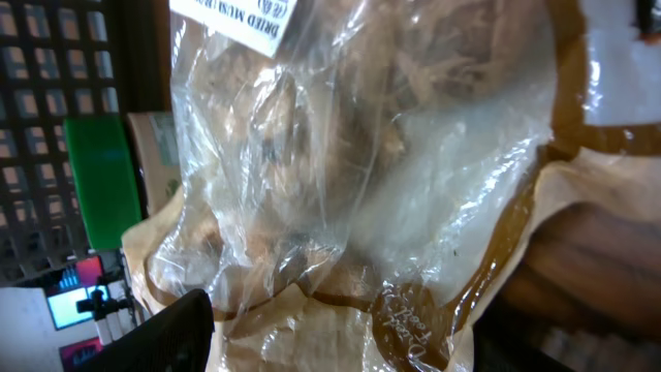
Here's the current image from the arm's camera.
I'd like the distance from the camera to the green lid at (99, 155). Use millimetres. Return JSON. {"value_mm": 157}
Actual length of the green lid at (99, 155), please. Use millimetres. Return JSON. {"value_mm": 66}
